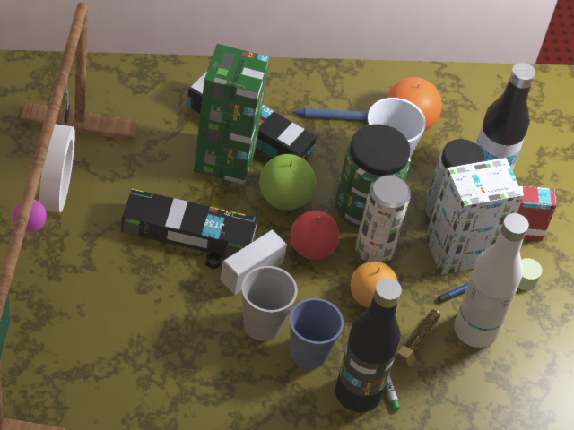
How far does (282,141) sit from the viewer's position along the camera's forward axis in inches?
88.84

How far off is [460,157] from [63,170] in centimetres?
53.0

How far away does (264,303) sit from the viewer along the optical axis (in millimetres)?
2118

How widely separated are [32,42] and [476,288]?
3.042ft

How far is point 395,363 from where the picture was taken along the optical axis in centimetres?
210.1

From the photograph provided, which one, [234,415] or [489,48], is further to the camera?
[489,48]

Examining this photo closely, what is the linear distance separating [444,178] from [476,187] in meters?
0.050

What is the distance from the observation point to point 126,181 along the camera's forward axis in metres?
2.232

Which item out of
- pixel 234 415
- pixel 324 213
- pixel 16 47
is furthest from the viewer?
pixel 16 47

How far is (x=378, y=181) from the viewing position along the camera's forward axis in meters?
2.110

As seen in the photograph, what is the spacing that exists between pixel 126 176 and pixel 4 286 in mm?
449

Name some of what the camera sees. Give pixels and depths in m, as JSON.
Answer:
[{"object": "can", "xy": [382, 219], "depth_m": 2.112}, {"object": "nut", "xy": [212, 263], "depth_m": 2.153}]

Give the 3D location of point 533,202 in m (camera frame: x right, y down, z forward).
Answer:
(0.328, -0.016, 2.187)

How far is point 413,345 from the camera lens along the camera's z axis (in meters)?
2.102

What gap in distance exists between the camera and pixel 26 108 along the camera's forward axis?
2273mm

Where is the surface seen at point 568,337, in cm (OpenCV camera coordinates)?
(37.1, 16.1, 216.1)

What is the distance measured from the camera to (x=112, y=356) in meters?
2.062

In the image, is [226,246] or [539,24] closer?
[226,246]
